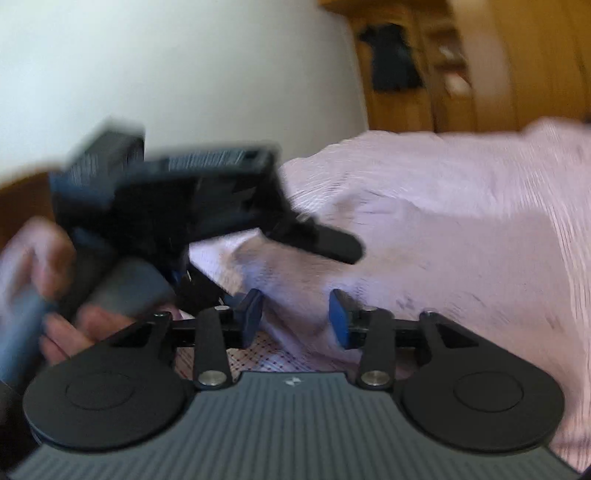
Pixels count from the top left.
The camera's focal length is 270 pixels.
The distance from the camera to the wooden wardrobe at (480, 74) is 6.0 feet.
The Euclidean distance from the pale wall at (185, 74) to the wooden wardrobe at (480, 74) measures 8.4 feet.
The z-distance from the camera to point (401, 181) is 1.5 feet.
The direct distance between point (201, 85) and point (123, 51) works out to 2.2 feet.
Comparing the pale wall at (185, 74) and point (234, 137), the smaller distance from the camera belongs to the pale wall at (185, 74).
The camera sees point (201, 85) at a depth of 5.8 feet.
